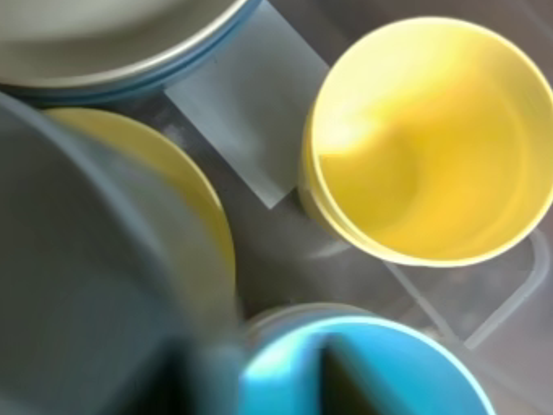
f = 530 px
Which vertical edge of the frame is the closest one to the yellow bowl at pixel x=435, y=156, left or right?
right

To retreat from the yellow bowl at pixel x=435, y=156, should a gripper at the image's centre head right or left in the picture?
left

